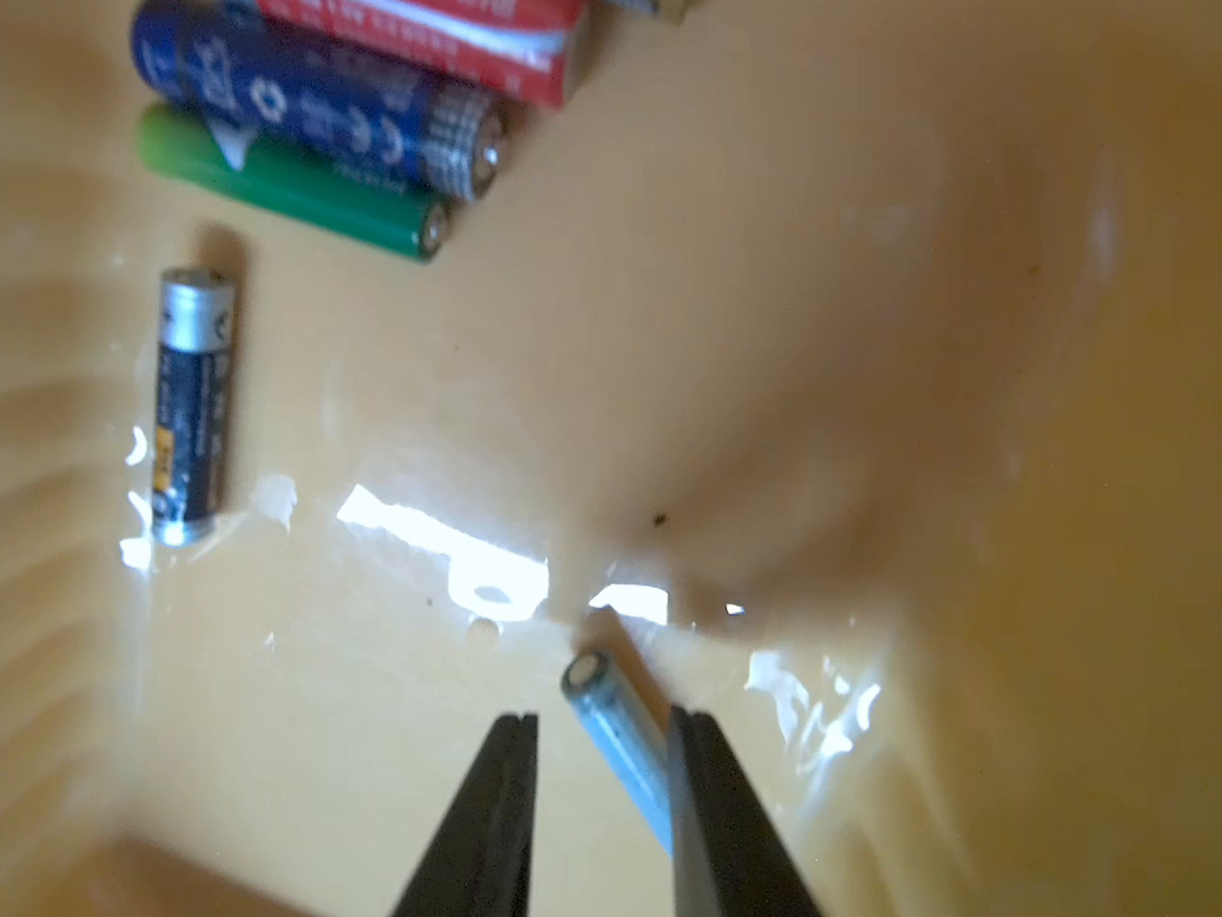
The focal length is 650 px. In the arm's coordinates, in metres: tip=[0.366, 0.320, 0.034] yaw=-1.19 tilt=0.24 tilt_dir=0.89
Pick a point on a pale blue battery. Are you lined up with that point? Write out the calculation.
Pale blue battery: at (615, 726)
Where the gripper would land: (605, 677)
Error right in the picture ≈ 0.001 m
Error up in the picture ≈ -0.008 m
Picture right, in the arm's axes = (cos(yaw), sin(yaw)) = (cos(-1.19), sin(-1.19)) = (0.372, -0.928)
Picture up, in the arm's axes = (-sin(yaw), cos(yaw)) = (0.928, 0.372)
Move = error right · picture right + error up · picture up = 0.001 · (0.372, -0.928) + (-0.008) · (0.928, 0.372) = (-0.007, -0.004) m
New position = tip + move = (0.366, 0.320) + (-0.007, -0.004) = (0.359, 0.316) m
Length of the move = √((-0.007)² + (-0.004)²) = 0.008 m
Lined up (within 0.02 m)? 0.008 < 0.02, so yes
